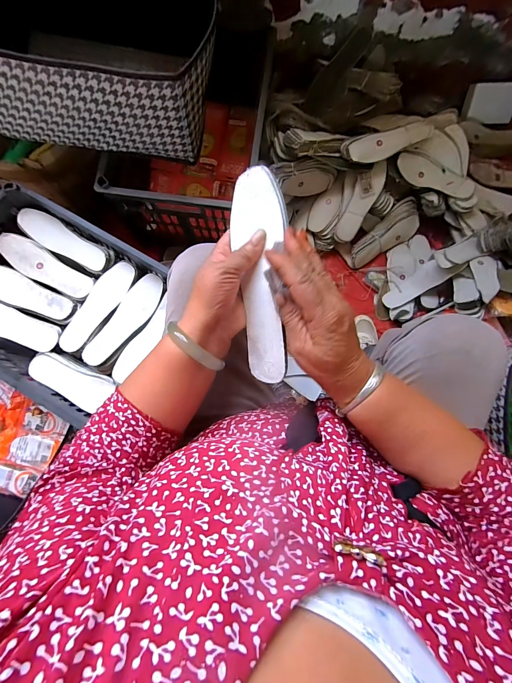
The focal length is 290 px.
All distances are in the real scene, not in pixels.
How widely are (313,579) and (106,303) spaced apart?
62.6 cm

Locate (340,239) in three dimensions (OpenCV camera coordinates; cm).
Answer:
(24.4, -29.5, 84.7)

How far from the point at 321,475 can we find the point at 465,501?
13.3cm

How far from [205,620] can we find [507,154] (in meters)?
1.41

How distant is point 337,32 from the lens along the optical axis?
778 millimetres

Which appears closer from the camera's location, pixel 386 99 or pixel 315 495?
pixel 315 495

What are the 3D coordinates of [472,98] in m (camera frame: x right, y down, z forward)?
(0.703, -0.788, 0.946)

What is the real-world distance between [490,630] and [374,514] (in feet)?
0.25

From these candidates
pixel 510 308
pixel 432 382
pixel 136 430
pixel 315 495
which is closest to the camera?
pixel 315 495

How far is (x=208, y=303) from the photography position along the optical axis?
287mm

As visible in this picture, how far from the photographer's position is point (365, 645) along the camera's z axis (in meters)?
0.14

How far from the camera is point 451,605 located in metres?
0.16

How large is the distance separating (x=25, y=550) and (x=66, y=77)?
65.4 cm

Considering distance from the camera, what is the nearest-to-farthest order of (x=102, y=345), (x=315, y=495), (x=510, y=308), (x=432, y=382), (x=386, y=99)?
(x=315, y=495) < (x=432, y=382) < (x=102, y=345) < (x=510, y=308) < (x=386, y=99)

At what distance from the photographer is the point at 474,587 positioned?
17.5 centimetres

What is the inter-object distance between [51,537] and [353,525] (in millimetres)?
206

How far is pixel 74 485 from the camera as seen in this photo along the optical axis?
0.26 metres

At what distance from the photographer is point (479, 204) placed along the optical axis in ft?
2.80

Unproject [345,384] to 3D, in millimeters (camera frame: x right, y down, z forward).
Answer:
(79, 38, 258)

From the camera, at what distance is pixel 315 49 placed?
0.81 m

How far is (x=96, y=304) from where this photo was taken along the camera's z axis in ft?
2.09

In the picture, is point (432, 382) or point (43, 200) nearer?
point (432, 382)

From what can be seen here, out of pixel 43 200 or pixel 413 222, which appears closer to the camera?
pixel 43 200
